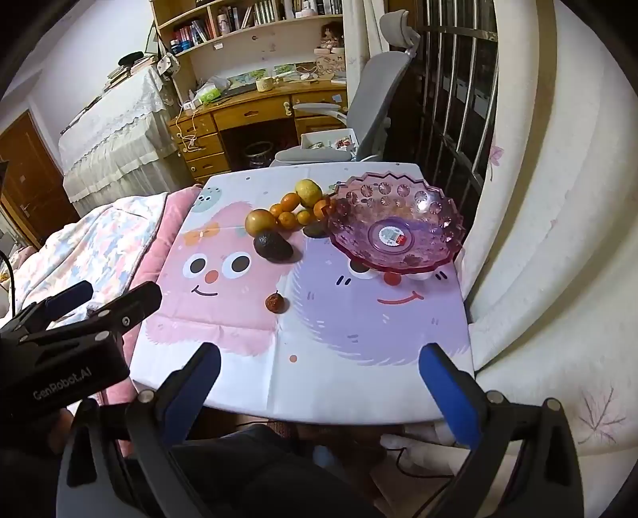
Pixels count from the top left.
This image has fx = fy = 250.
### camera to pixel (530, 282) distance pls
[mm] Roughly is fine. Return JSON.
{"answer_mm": 192}

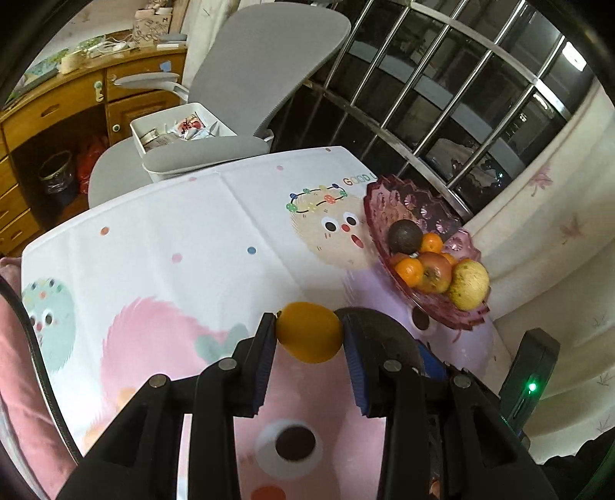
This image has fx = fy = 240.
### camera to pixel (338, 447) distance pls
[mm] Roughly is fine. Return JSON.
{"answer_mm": 191}

